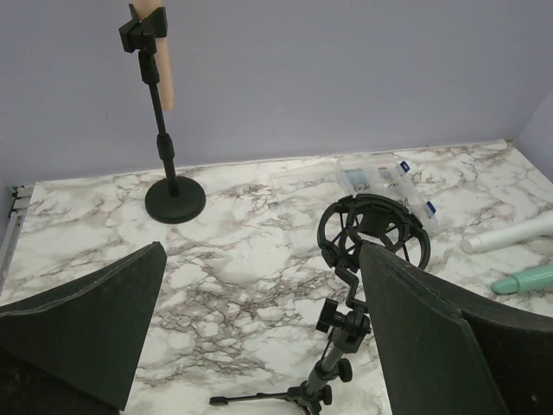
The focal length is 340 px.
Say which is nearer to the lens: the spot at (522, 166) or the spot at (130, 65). the spot at (130, 65)
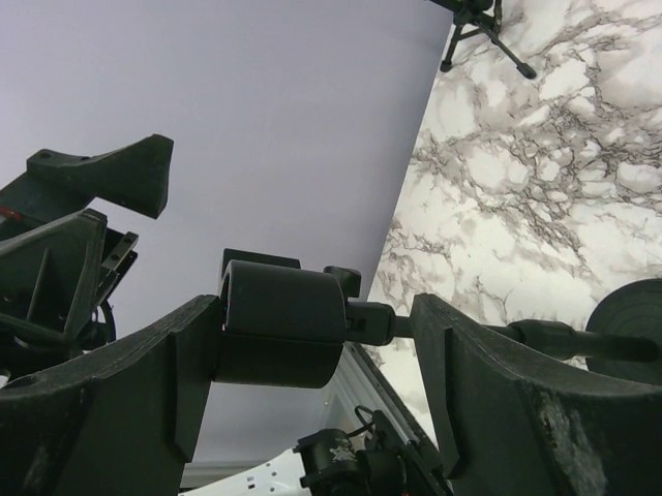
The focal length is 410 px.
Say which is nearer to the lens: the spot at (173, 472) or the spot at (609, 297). the spot at (173, 472)
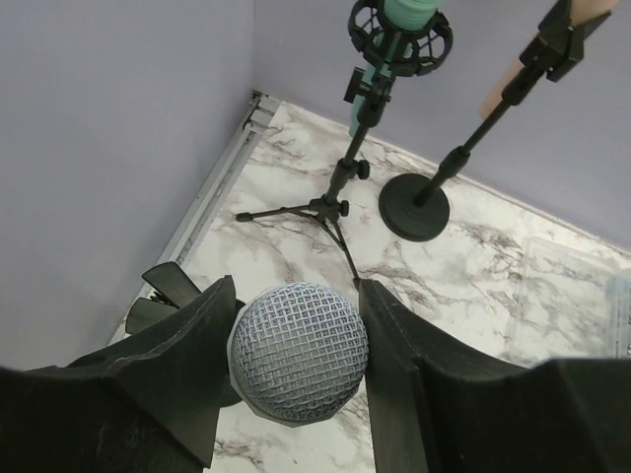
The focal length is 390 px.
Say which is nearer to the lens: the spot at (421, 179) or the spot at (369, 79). the spot at (369, 79)
